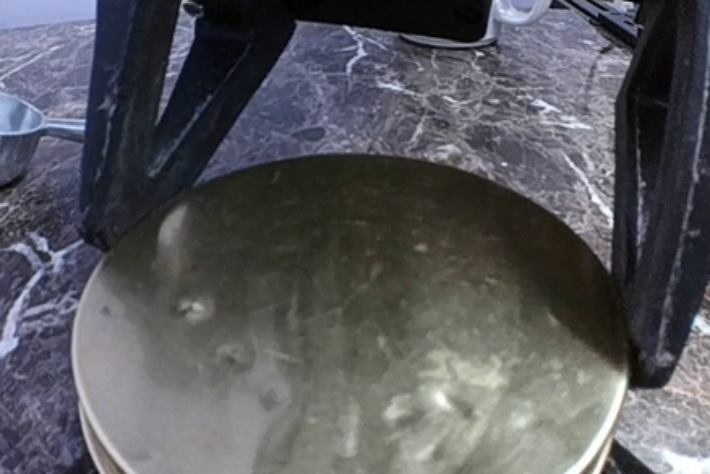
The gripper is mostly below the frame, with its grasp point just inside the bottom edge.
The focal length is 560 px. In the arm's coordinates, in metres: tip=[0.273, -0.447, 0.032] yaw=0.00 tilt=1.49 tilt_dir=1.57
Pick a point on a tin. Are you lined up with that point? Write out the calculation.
Tin: pixel (354, 340)
Going straight down, the gripper lands at: (352, 458)
Gap right in the picture ≈ 0.001 m
Gap up in the picture ≈ -0.005 m (measured parallel to the ground, though from here the point appears above the landing spot)
Picture right, in the arm's axes = (cos(yaw), sin(yaw)) = (cos(0.00), sin(0.00)) = (1.000, 0.000)
Picture up, in the arm's axes = (-sin(yaw), cos(yaw)) = (0.000, 1.000)
Move = gap right × picture right + gap up × picture up = 0.001 × (1.000, 0.000) + (-0.005) × (0.000, 1.000) = (0.001, -0.005) m
New position = tip + move = (0.273, -0.447) + (0.001, -0.005) = (0.274, -0.452) m
Length of the move = √(0.001² + (-0.005)²) = 0.005 m
Lined up (within 0.02 m)? 0.005 < 0.02, so yes
